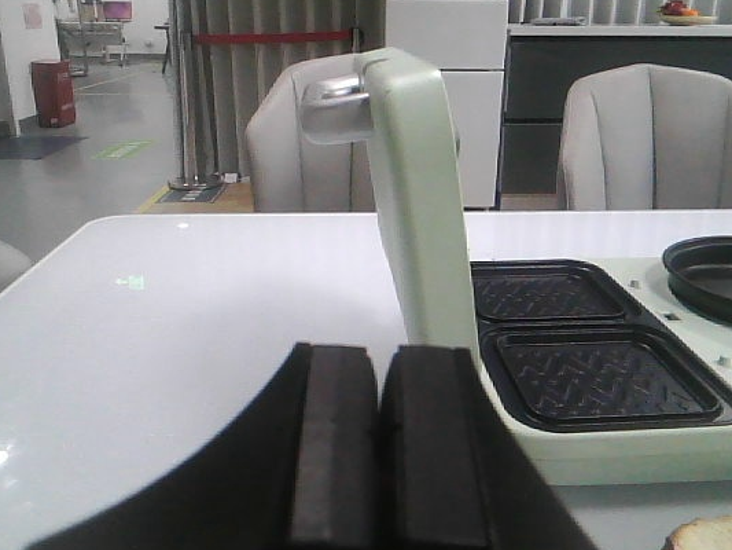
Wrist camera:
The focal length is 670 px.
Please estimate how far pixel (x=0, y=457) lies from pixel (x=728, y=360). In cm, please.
~45.8 cm.
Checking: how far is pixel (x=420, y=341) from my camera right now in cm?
~33.8 cm.
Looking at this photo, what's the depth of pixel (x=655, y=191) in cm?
~138.4 cm.
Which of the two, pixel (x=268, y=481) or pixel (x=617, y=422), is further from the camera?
Pixel (x=617, y=422).
